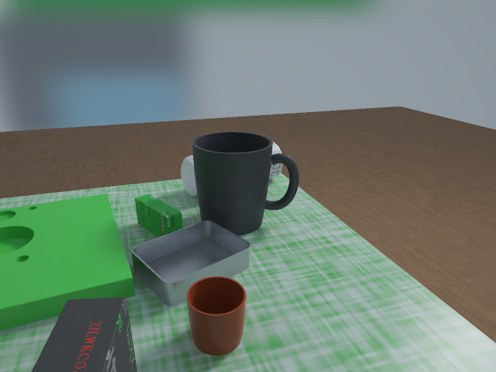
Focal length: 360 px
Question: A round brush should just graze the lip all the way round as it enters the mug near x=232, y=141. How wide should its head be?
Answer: Roughly 2.9 inches.

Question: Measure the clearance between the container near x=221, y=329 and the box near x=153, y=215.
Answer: Roughly 4.2 inches.

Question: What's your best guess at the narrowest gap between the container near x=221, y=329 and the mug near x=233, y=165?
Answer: Roughly 4.3 inches.

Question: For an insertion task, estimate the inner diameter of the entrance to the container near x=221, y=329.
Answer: Roughly 1.4 inches.

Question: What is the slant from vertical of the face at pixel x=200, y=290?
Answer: Roughly 1 degree.

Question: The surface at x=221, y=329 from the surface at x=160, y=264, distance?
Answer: Roughly 4.6 inches.

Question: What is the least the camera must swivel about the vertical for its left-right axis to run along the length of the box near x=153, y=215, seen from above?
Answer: Roughly 45 degrees.

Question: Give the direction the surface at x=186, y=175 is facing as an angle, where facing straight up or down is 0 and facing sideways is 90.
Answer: Roughly 90 degrees.

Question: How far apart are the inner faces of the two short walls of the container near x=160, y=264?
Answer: Roughly 3.3 inches.

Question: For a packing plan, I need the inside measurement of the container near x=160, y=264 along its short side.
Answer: Roughly 2.4 inches.

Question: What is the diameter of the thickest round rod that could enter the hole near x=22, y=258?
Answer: Roughly 0.4 inches.

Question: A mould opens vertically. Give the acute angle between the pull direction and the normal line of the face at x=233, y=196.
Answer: Roughly 85 degrees.

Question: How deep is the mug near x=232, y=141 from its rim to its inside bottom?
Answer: Roughly 3.3 inches.

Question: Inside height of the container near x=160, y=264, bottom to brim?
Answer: Roughly 0.8 inches.

